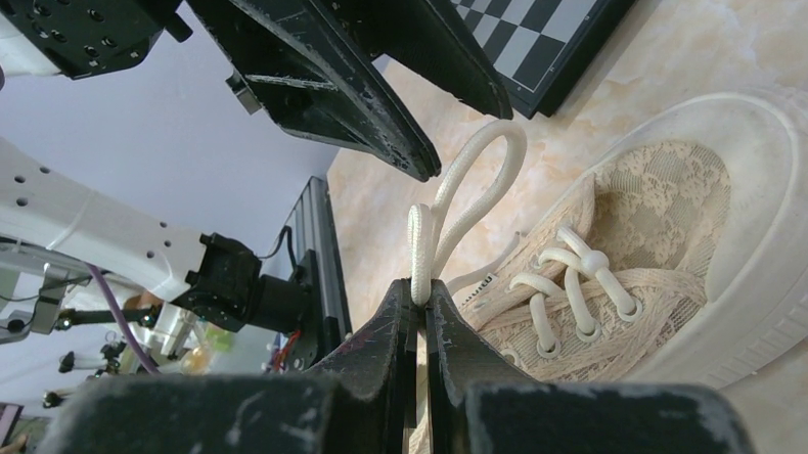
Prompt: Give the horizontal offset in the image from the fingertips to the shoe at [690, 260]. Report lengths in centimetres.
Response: right: 8.7 centimetres

